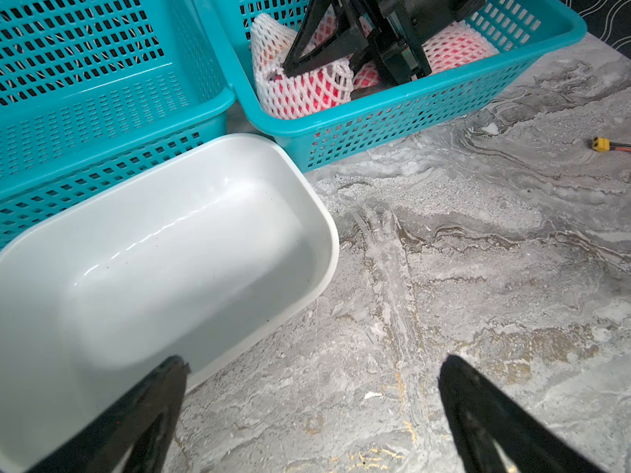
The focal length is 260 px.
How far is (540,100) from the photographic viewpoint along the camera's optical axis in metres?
0.358

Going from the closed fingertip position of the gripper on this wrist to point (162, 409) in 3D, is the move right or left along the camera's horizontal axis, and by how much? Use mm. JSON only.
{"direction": "left", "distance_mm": 48}

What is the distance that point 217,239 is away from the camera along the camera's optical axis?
10.58 inches

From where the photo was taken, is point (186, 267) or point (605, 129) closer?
point (186, 267)

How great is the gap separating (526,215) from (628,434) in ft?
0.604

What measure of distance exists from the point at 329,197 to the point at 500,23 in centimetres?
28.3

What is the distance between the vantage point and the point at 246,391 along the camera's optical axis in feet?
0.730

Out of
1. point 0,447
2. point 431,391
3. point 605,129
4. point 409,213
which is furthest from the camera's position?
point 605,129

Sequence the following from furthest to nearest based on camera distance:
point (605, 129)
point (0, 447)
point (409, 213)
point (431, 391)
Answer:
point (605, 129) > point (409, 213) > point (431, 391) > point (0, 447)

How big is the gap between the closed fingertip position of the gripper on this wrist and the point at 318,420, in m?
0.149

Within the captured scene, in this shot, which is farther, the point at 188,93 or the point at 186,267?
the point at 188,93

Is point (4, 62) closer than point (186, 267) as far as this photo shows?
No

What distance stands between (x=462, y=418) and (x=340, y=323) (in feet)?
0.529

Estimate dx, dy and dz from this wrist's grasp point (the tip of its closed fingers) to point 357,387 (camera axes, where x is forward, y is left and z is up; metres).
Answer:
(0.128, -0.035, -0.071)

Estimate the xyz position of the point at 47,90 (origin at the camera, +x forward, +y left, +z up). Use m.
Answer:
(0.323, 0.337, 0.171)

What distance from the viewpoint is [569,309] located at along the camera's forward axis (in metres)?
0.253

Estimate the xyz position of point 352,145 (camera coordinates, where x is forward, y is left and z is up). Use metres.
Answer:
(0.283, -0.040, 0.093)

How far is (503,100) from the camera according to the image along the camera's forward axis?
356 millimetres

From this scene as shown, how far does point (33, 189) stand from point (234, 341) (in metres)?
0.186

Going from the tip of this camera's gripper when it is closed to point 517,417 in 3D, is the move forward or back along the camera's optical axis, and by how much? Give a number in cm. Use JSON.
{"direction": "back", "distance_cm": 2.7}

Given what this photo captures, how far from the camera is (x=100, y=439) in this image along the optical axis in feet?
0.207

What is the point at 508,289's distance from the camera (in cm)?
25.8

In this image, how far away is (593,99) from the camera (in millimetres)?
359

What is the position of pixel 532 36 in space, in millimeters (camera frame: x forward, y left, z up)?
(283, -242, 208)

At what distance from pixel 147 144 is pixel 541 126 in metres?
0.454

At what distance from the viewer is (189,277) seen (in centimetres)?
25.5

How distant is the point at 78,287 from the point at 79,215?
7.4 centimetres
